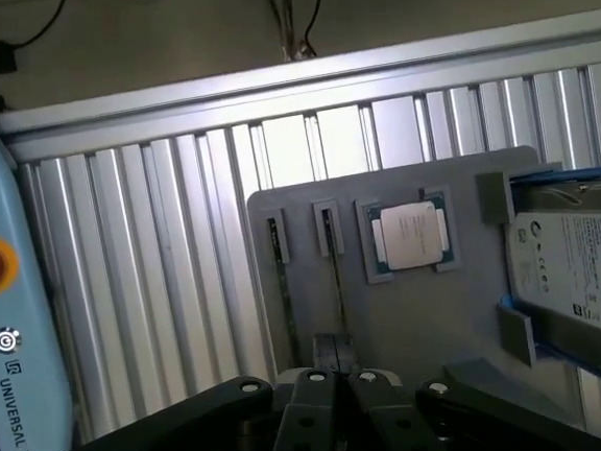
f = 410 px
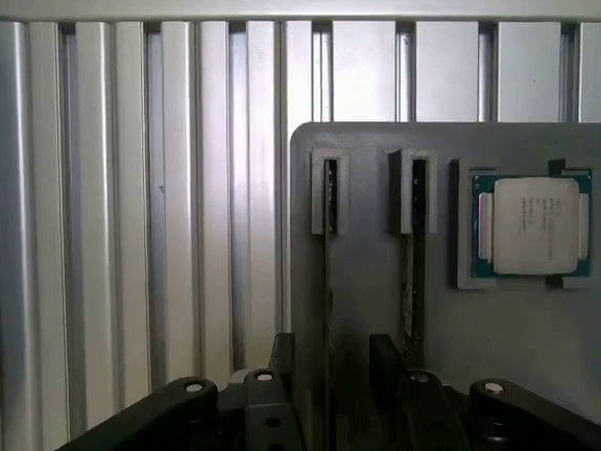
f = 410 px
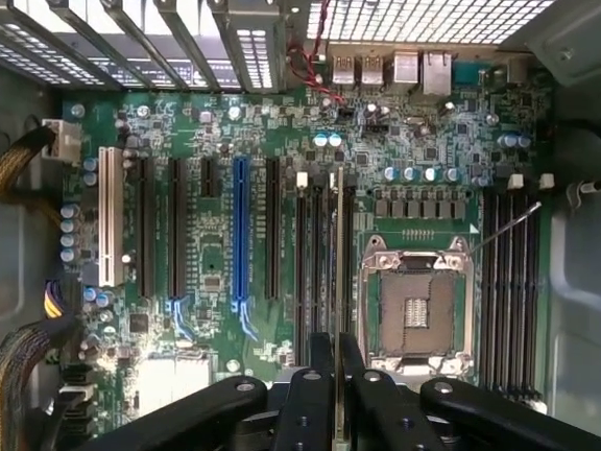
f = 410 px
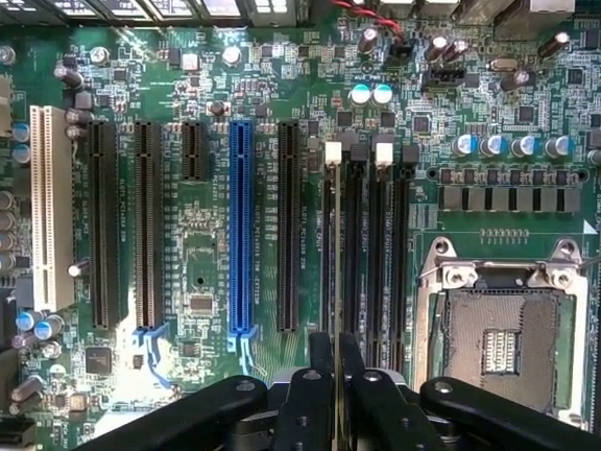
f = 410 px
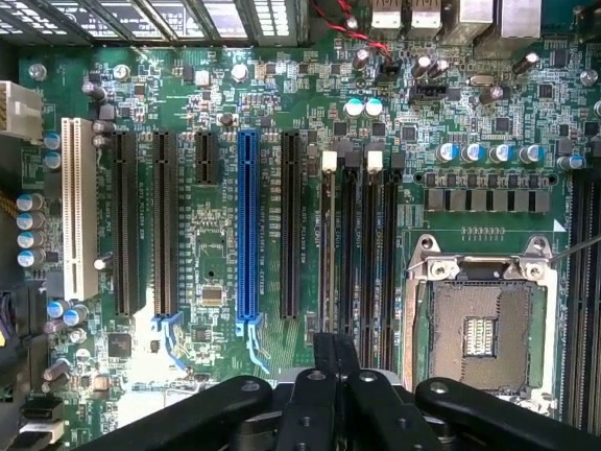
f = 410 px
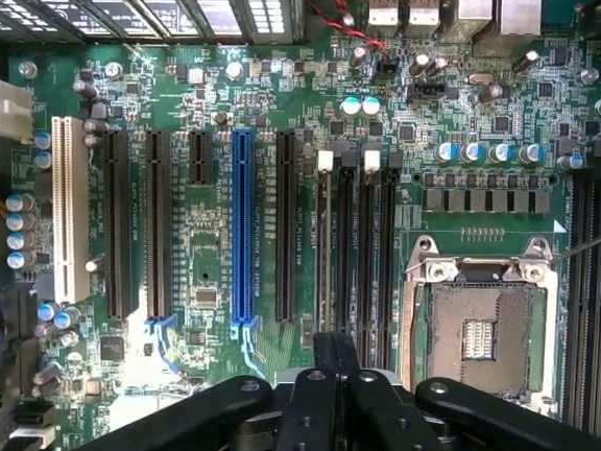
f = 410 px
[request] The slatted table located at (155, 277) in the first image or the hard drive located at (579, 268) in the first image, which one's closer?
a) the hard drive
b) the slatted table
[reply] a)
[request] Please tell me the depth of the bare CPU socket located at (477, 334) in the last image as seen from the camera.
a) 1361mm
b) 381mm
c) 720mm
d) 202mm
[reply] d)
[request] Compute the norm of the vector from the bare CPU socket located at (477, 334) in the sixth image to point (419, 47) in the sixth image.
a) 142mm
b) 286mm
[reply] a)
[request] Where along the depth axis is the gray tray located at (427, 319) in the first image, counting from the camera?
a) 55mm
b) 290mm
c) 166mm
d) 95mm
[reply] b)
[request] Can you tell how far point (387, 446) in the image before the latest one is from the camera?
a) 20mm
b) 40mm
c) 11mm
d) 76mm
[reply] d)
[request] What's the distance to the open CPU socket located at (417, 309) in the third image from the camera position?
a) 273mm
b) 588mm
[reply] a)
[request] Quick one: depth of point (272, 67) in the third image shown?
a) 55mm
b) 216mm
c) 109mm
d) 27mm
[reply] b)
